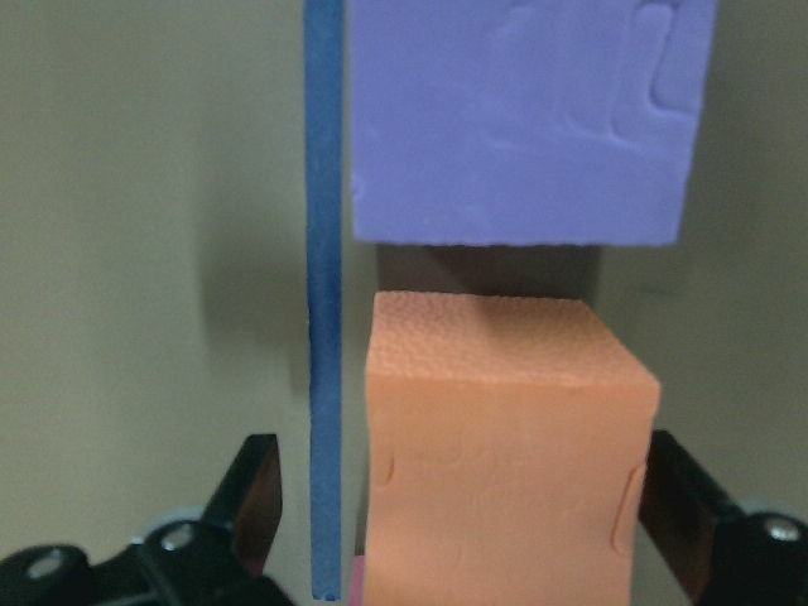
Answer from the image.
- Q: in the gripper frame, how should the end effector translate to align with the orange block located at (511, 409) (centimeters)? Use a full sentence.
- Aiming the tool tip at the orange block located at (511, 409) without moving forward requires 0.9cm right and 2.5cm up.
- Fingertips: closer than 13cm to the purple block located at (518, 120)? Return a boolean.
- true
